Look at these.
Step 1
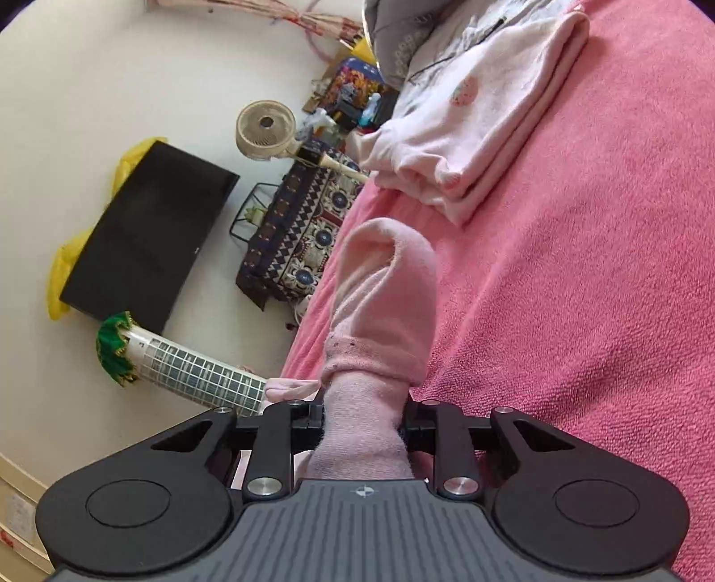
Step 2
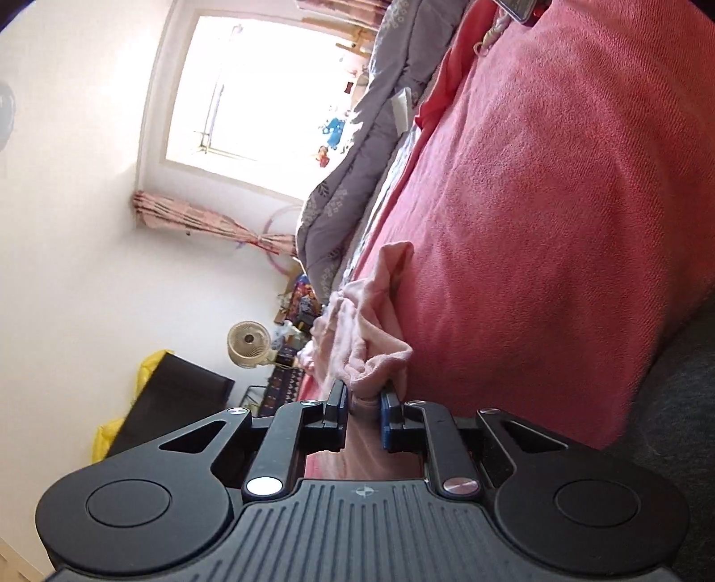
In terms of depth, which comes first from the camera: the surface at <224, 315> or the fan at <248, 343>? The fan at <248, 343>.
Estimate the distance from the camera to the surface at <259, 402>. About 6.5 feet.
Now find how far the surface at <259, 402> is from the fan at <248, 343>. About 1.5 feet.
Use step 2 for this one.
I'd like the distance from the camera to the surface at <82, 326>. About 5.8 feet.
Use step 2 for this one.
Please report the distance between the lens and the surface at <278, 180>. About 9.4 feet.
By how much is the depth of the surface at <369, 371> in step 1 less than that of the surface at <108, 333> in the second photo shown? 5.7 feet.
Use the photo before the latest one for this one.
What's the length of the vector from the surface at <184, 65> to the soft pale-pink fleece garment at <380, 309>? About 8.4 feet.
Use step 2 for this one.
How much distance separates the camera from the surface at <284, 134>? About 9.7 feet.
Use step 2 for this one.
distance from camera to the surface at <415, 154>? About 1.6 feet.
